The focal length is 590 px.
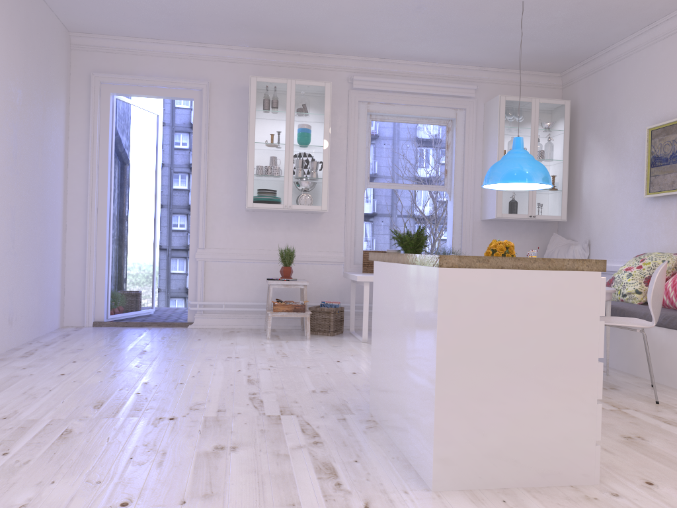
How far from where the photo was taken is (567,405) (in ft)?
7.12

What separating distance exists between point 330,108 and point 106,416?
155 inches

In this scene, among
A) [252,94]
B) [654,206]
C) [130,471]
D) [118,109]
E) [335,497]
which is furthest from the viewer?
[118,109]

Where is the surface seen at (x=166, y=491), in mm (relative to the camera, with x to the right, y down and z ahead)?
(-593, 819, 2019)

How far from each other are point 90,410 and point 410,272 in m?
1.79

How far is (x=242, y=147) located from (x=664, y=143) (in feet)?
13.0

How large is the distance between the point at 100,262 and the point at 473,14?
431cm

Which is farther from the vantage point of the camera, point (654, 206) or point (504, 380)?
point (654, 206)

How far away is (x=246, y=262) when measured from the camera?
6.19 m

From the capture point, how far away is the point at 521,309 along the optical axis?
2.14 meters

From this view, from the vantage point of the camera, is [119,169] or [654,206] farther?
[119,169]

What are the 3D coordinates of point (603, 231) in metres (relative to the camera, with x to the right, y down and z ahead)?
(2.67, -0.23, 5.91)

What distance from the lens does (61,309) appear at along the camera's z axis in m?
5.81

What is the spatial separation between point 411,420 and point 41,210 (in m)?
4.18

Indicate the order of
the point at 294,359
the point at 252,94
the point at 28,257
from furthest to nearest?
the point at 252,94
the point at 28,257
the point at 294,359

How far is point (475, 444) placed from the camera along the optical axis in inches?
83.2

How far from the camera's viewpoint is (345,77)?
6340mm

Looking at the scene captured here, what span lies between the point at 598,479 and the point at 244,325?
4.42 m

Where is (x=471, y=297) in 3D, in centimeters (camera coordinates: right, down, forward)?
(48, 16, 211)

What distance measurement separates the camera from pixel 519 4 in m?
4.88

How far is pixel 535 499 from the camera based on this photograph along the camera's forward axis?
6.72 ft

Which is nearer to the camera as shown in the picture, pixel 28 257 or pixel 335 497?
pixel 335 497

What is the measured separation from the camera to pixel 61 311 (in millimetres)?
5831
